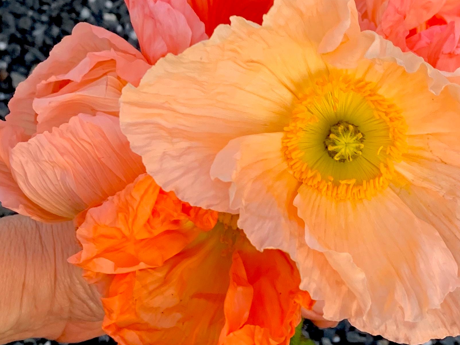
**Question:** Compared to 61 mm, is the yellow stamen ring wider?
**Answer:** No.

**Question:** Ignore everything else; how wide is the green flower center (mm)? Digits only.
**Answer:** 12

